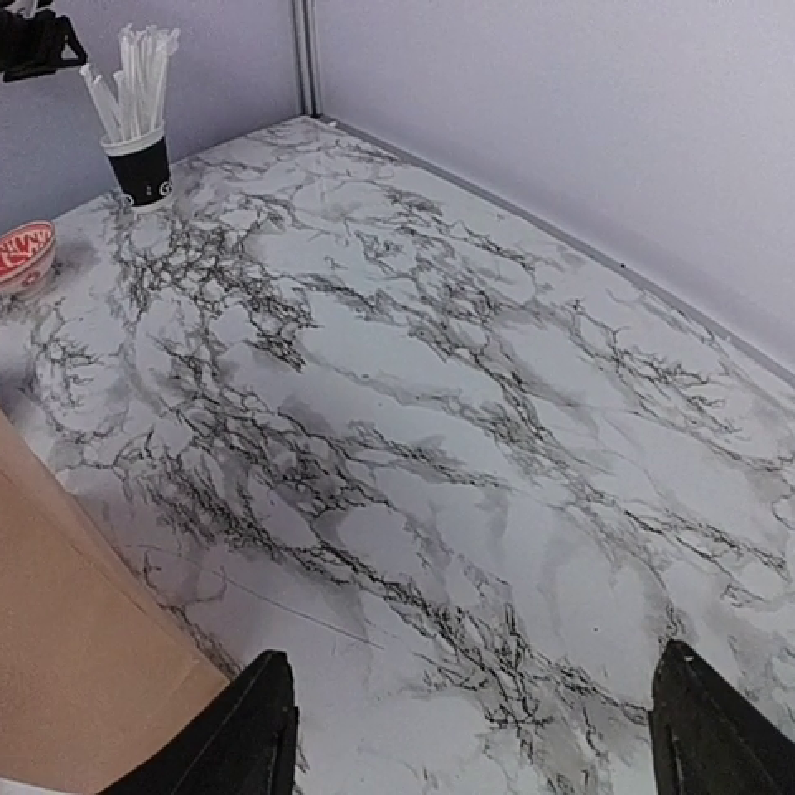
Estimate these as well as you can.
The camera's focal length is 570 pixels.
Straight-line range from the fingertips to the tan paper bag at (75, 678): 191 millimetres.
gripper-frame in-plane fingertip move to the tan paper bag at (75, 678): Left by 161 millimetres; down by 93 millimetres.
